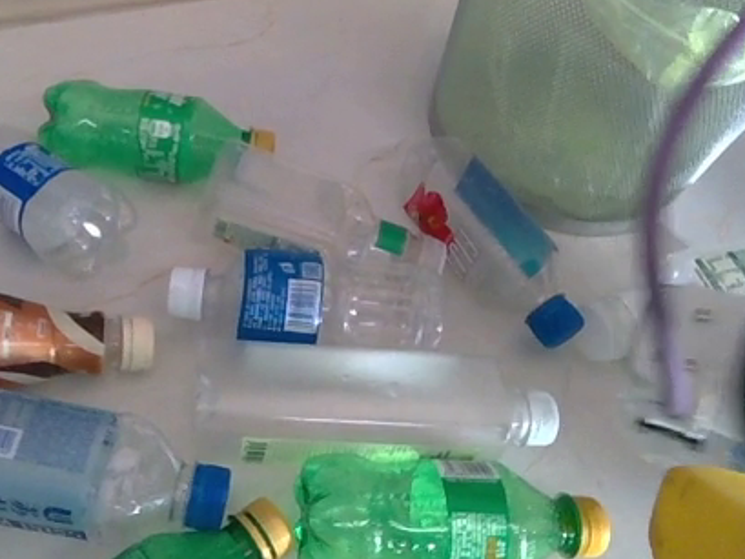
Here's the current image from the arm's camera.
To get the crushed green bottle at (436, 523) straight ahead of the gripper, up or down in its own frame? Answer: Go down.
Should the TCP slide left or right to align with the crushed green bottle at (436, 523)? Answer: Right, I think.
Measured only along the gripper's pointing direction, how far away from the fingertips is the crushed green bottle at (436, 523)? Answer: Looks like 179 mm.
